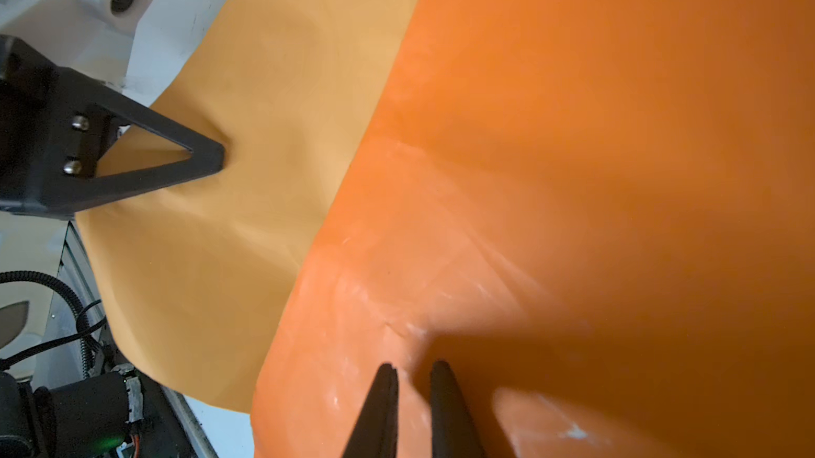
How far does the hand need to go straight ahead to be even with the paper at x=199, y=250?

4 inches

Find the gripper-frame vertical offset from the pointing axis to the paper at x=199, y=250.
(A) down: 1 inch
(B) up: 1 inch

(A)

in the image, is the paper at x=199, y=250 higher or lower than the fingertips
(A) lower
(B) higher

(B)

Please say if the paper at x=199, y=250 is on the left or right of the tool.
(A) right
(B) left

(B)

